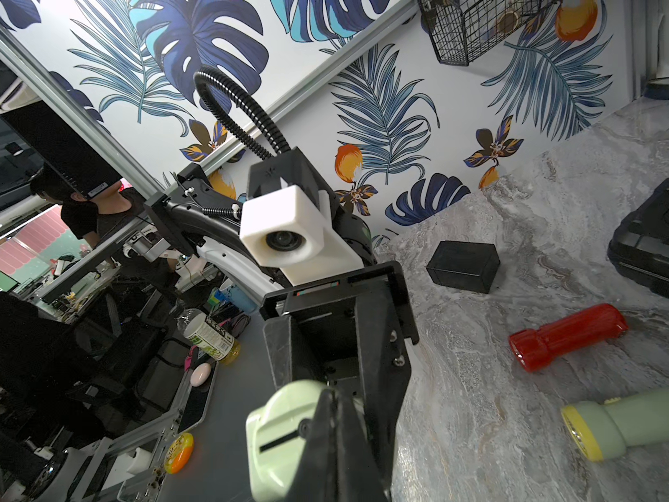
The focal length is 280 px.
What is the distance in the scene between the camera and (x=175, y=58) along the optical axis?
54.5cm

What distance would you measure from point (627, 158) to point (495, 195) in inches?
8.40

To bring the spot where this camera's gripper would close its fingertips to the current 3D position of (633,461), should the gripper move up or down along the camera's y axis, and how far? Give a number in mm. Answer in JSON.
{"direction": "down", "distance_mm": 140}

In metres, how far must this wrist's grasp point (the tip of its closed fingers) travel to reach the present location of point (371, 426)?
0.041

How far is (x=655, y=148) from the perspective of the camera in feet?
1.562

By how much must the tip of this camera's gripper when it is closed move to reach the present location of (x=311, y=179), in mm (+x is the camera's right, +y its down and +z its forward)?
(-14, -85, 55)

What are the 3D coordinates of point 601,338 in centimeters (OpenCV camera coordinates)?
(32.1, 9.8, 33.6)

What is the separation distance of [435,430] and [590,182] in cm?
49.3

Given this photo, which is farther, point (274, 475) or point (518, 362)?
point (518, 362)

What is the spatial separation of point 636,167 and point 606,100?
278 millimetres

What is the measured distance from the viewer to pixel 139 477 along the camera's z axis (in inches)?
24.19

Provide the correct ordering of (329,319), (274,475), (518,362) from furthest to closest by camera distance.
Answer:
(518,362), (329,319), (274,475)

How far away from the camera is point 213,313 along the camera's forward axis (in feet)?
2.882

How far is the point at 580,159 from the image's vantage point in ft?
1.819

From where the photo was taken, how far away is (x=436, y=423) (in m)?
0.387

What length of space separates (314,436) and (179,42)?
26.98 inches

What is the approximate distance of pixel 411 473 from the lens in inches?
14.42

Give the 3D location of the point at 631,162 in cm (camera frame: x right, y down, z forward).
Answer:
(52.3, -14.6, 48.4)

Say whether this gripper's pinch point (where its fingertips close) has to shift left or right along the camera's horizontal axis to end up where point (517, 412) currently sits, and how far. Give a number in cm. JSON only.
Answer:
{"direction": "right", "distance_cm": 22.3}

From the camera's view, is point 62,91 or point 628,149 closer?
point 628,149

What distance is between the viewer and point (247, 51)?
0.547m

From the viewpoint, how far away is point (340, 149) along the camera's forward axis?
67.1 centimetres

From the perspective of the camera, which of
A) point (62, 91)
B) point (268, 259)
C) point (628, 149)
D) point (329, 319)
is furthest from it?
point (62, 91)

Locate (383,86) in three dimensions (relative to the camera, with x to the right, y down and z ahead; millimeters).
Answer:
(107, -336, 605)

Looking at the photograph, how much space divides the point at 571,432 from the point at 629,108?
645 mm

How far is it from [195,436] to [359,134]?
73.7 cm

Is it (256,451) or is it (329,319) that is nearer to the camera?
(256,451)
